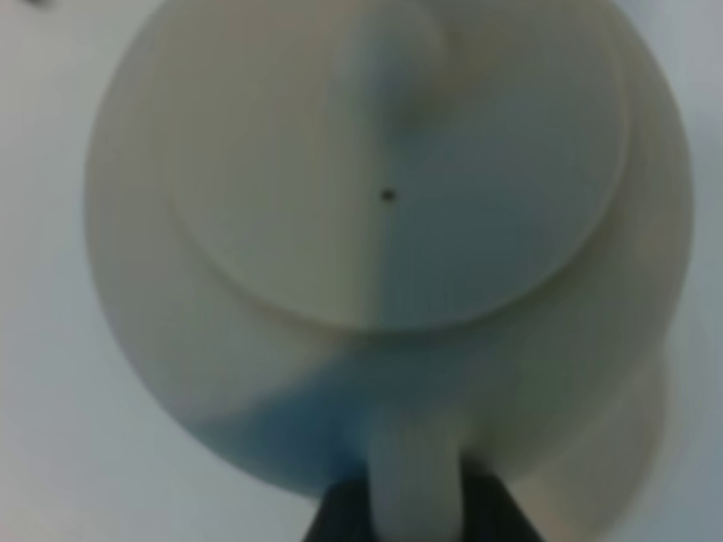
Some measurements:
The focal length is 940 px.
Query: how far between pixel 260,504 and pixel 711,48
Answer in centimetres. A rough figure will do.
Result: 20
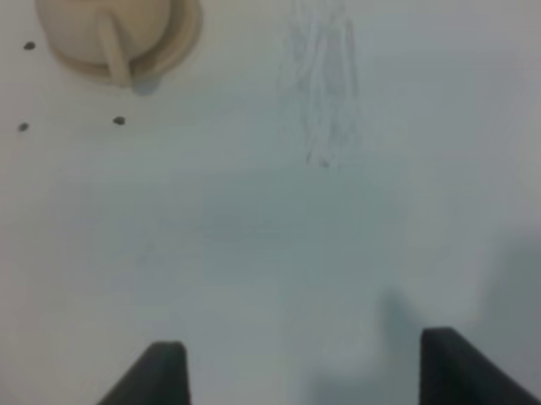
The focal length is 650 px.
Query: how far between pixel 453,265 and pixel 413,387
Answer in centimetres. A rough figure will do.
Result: 8
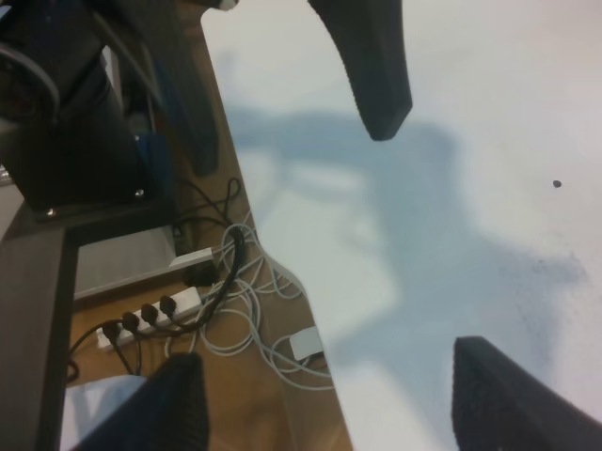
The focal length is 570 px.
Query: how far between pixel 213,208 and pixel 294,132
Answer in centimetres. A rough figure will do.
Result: 81
